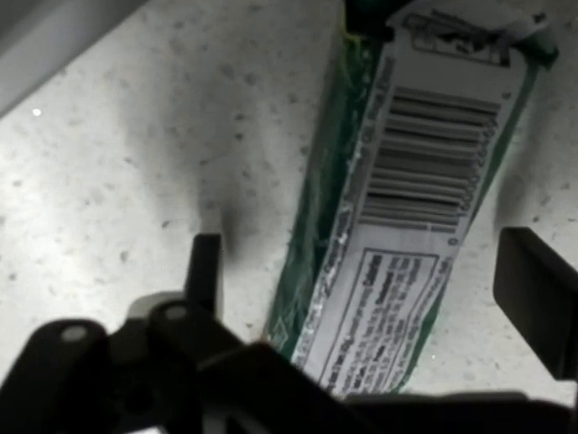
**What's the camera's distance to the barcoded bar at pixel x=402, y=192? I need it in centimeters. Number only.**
13.7

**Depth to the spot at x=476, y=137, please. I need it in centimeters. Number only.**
13.5

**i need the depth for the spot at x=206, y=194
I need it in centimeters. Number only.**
15.8

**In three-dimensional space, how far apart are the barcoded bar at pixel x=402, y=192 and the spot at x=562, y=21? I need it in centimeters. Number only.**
6.0

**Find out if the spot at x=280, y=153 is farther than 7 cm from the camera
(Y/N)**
Y

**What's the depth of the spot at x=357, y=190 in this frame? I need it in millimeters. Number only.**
135

